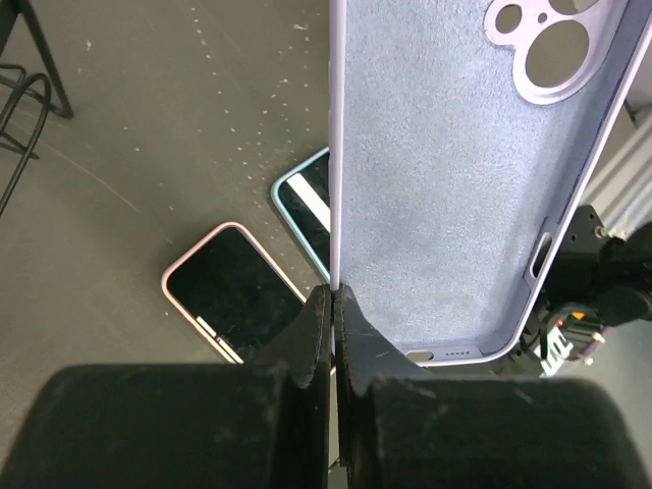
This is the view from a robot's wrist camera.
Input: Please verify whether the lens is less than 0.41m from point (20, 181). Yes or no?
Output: Yes
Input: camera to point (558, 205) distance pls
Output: 0.130m
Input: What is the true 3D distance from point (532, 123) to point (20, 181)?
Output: 0.302m
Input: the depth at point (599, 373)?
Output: 0.472m
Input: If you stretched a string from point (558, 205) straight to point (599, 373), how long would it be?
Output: 0.454m
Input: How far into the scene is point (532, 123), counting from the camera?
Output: 0.115m
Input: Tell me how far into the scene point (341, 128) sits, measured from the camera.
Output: 0.106m
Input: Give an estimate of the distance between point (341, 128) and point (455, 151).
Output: 0.038m
